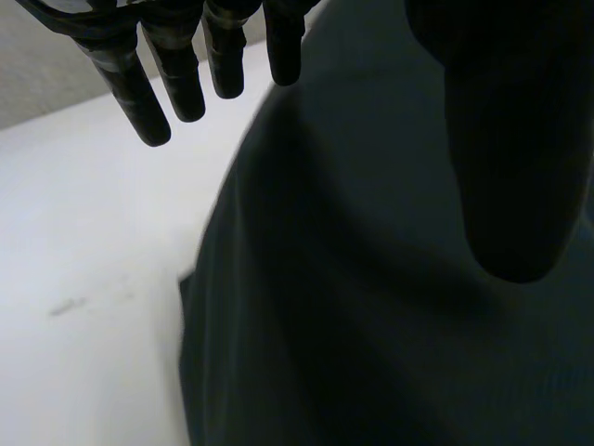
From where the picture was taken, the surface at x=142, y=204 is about 37.2 cm away.
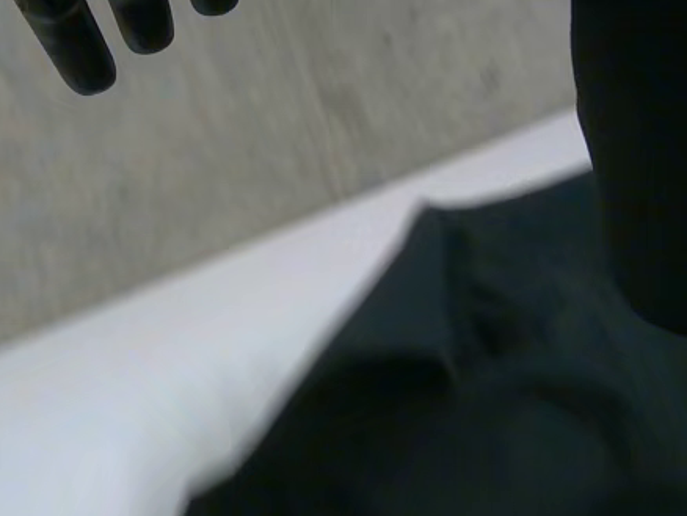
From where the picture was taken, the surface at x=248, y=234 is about 64.7 cm away.
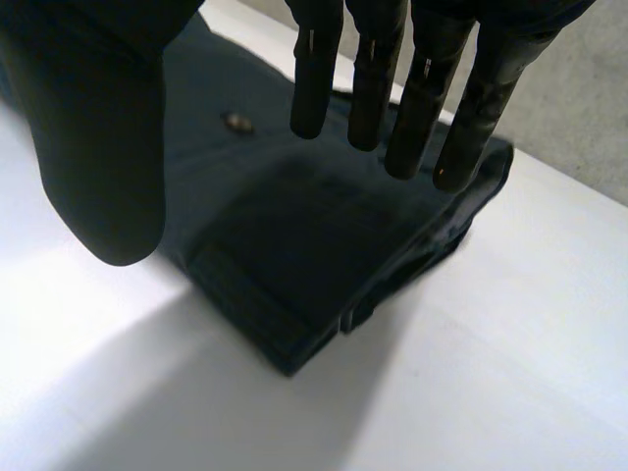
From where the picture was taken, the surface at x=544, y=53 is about 58.7 cm away.
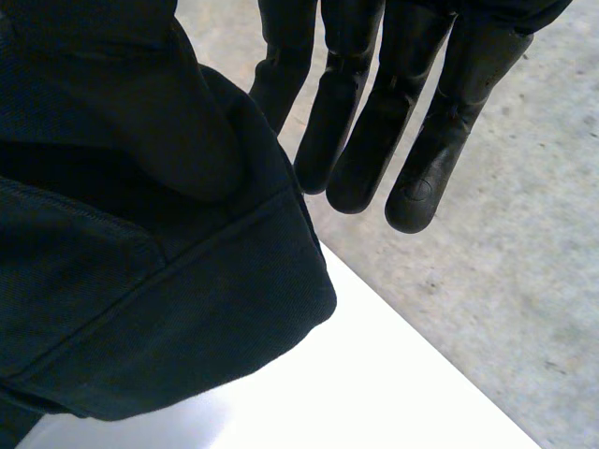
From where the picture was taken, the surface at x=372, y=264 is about 65.2 cm away.
